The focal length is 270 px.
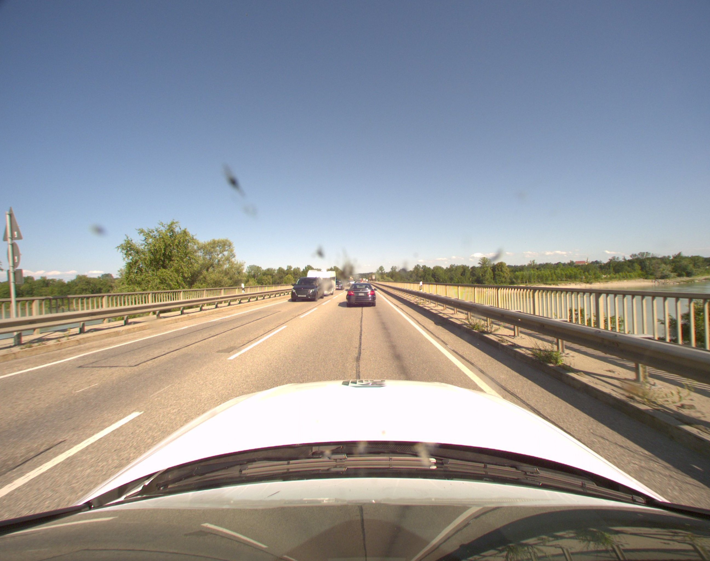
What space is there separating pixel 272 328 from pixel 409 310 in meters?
6.26

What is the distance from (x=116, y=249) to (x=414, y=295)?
18016 mm

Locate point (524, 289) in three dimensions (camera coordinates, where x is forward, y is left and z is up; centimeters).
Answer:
(748, -462, -28)

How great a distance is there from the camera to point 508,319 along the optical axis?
5.59m

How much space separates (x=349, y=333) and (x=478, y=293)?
6.01 m

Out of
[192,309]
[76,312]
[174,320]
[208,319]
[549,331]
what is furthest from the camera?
[192,309]

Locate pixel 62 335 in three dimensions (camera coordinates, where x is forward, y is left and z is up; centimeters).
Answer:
(715, 800, -151)

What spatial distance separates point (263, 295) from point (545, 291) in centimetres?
1854

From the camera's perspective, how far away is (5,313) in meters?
6.60

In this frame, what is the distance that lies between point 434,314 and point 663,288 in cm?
694

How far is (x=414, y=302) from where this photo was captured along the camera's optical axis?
15.2 meters

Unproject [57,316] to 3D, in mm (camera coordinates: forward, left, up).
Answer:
(6417, 7303, -899)

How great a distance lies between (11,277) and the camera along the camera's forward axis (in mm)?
5860

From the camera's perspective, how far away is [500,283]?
346 inches

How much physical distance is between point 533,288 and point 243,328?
861 cm

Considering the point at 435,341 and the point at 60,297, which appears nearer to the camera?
the point at 435,341

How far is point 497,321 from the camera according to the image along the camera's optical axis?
7514 mm

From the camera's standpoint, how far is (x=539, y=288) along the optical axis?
6.84 meters

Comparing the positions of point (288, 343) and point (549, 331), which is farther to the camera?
point (288, 343)

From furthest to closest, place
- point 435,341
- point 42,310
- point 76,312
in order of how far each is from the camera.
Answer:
1. point 42,310
2. point 76,312
3. point 435,341

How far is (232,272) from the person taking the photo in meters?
22.7

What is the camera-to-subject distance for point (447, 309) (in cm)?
1074

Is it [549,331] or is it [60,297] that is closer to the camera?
[549,331]
